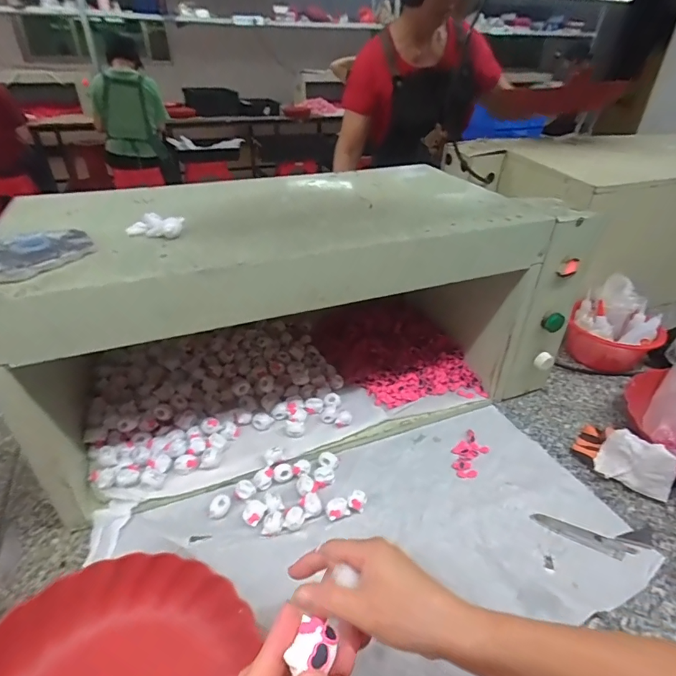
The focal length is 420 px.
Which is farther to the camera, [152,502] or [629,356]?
[629,356]

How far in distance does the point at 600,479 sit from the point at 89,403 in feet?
2.218

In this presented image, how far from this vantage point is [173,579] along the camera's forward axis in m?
0.393

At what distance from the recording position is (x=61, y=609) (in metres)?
0.371

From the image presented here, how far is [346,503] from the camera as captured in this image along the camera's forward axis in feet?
1.606

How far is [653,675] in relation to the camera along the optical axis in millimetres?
281

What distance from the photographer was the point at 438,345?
2.330ft

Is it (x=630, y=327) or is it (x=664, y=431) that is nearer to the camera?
(x=664, y=431)

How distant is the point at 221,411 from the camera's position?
59.9cm

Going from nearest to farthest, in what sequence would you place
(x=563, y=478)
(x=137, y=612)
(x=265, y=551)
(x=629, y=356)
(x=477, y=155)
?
(x=137, y=612) → (x=265, y=551) → (x=563, y=478) → (x=629, y=356) → (x=477, y=155)

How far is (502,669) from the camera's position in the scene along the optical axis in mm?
279

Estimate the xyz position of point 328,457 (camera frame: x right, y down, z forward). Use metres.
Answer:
(-0.012, 0.154, 0.545)

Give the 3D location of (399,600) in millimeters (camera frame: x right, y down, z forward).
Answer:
(42, 180, 290)

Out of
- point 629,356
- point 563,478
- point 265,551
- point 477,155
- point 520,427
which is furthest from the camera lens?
point 477,155

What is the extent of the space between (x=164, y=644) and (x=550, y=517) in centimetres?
42.5

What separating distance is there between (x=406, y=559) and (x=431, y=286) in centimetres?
27.8

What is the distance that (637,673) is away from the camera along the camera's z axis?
280 mm

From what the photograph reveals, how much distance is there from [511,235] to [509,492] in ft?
1.020

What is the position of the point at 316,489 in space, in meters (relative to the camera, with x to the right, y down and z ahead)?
(-0.026, 0.183, 0.512)

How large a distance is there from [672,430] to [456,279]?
37.2cm

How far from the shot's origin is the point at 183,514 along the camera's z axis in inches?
19.17

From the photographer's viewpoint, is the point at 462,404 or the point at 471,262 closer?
the point at 471,262

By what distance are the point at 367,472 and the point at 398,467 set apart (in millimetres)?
43
